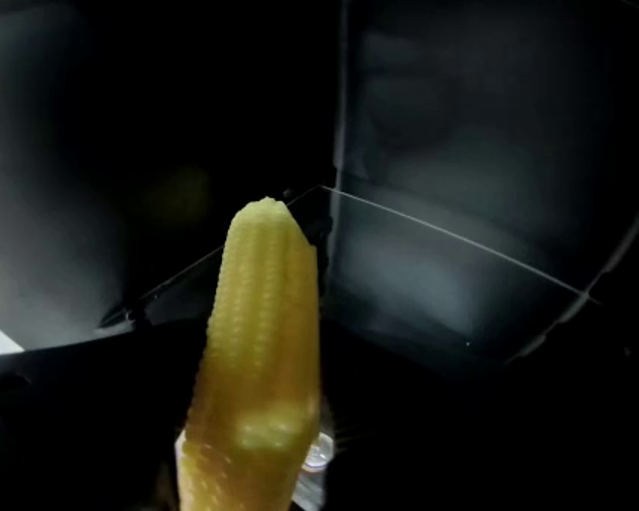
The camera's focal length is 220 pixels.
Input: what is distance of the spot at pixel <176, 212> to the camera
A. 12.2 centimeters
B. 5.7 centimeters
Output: A.
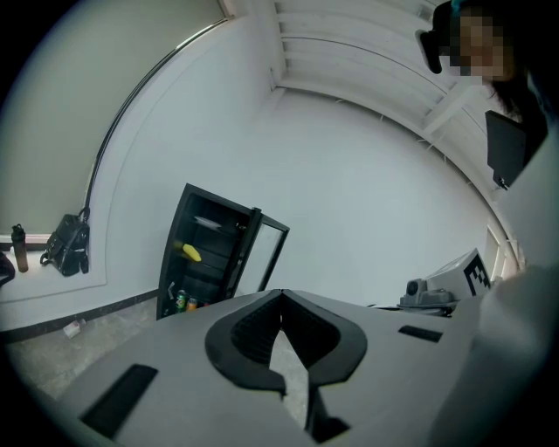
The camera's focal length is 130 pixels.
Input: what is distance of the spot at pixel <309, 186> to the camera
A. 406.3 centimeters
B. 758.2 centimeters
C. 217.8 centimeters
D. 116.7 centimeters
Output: D.
